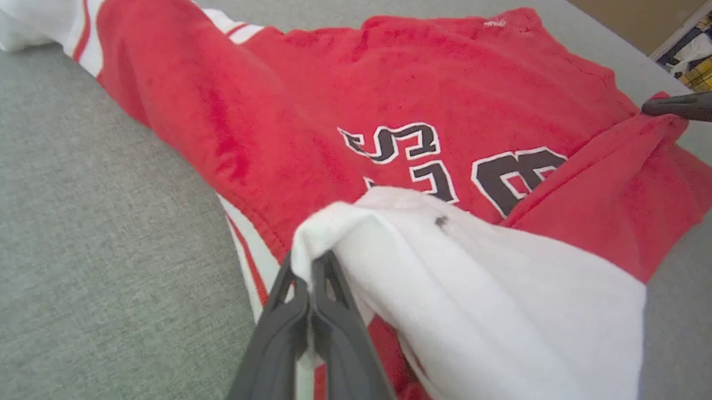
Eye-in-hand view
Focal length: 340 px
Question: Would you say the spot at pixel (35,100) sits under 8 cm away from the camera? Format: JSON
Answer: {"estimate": false}

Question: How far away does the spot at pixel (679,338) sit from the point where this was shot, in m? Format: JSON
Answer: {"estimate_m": 0.194}

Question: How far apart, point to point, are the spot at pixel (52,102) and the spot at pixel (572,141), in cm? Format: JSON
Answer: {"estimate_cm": 30.5}

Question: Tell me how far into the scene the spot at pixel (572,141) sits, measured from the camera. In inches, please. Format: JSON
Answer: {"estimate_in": 9.5}

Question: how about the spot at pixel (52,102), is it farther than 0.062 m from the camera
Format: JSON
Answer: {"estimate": true}

